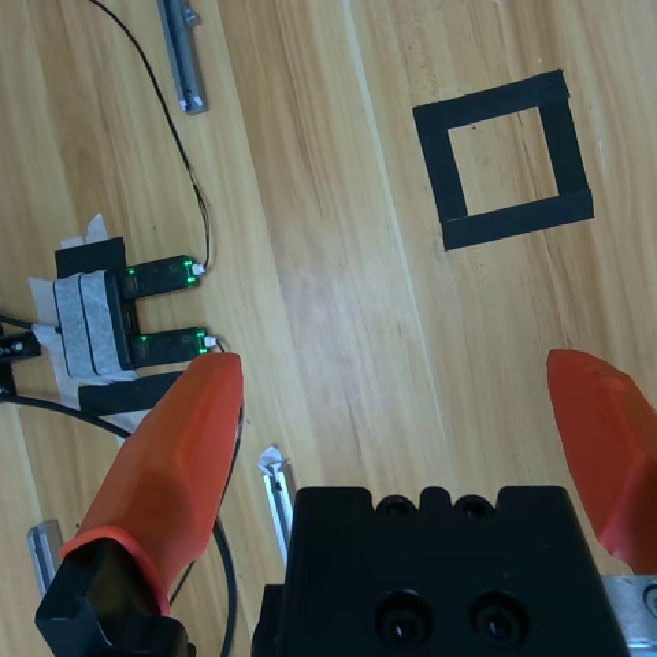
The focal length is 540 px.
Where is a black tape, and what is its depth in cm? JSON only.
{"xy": [544, 92], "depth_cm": 36.0}
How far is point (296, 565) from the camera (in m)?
0.074
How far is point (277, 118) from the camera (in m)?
0.379
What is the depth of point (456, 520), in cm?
8.1
